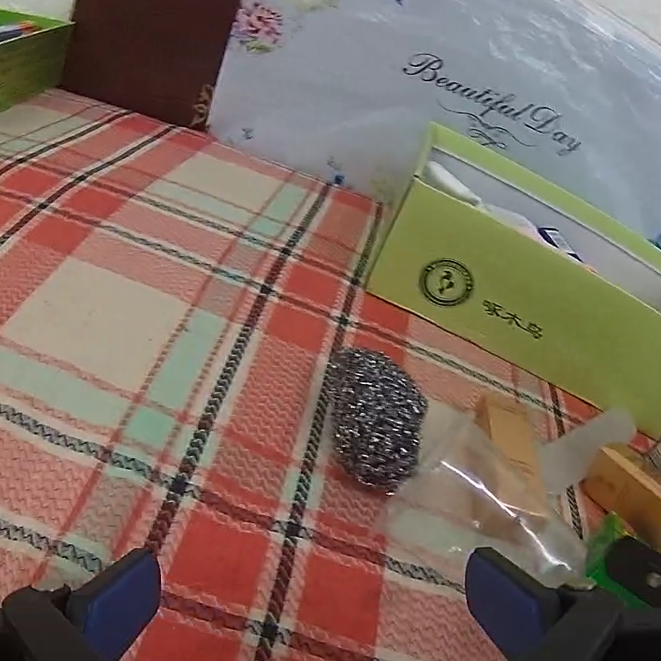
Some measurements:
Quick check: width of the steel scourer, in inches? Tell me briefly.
The steel scourer: about 1.6 in.

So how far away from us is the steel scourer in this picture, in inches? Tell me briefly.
Around 10.1 in.

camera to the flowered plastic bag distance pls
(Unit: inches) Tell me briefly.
17.3 in from the camera.

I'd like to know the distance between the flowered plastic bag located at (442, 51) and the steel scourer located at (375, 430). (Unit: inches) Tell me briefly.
14.7 in or so.

